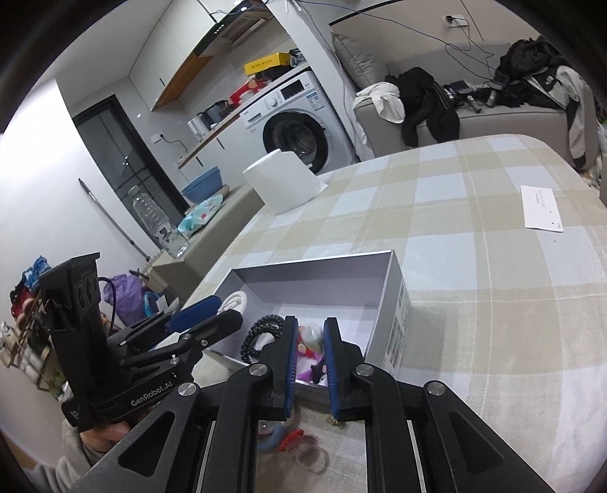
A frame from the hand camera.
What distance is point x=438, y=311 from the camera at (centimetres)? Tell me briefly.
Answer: From where the picture was taken, point x=438, y=311 is about 16.6 centimetres away.
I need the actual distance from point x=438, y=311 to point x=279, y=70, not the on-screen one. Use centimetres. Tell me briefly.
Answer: The distance of point x=438, y=311 from point x=279, y=70 is about 159.8 centimetres.
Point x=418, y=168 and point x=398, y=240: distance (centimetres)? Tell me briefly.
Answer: The direct distance between point x=418, y=168 and point x=398, y=240 works out to 19.4 centimetres.
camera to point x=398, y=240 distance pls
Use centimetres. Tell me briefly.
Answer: Looking through the camera, point x=398, y=240 is about 25.2 centimetres away.
